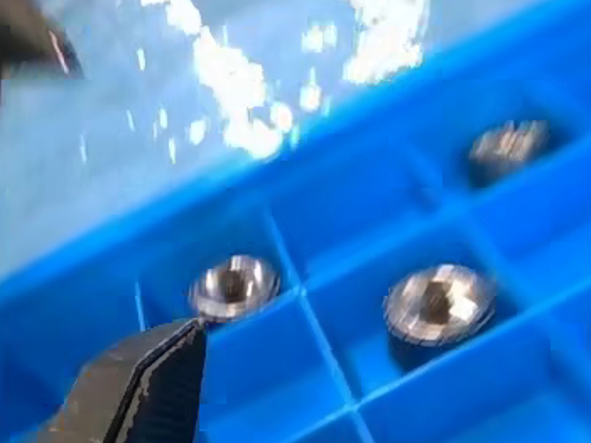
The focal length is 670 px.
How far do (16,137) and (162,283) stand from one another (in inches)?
12.71

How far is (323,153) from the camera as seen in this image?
23.6 cm

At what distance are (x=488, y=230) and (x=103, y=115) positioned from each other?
0.34 m

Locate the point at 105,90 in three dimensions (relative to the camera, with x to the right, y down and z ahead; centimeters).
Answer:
(-14.0, -9.6, 50.5)

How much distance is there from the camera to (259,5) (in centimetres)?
50.9

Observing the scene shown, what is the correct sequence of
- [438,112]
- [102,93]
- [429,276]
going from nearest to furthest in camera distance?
[429,276]
[438,112]
[102,93]

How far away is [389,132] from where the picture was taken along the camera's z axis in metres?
0.24

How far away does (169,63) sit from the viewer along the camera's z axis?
49.6 centimetres

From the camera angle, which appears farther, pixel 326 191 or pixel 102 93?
pixel 102 93

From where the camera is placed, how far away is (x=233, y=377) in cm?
20.7

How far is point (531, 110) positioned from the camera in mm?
244

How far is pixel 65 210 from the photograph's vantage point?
15.50 inches

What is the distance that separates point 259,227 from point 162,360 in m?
0.16

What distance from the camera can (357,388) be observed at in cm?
20.1

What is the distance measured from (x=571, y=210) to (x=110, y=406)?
0.586 feet

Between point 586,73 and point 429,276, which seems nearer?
point 429,276

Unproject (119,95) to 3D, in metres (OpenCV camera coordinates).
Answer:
(-0.126, -0.089, 0.487)

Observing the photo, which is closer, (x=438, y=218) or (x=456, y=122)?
(x=438, y=218)

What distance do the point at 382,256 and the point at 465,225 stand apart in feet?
0.09

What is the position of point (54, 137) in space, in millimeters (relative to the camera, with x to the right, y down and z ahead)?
(-169, -58, 478)

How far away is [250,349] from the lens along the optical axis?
20.5 centimetres

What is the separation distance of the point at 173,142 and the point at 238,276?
191mm

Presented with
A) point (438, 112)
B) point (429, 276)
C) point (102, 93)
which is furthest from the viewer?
point (102, 93)
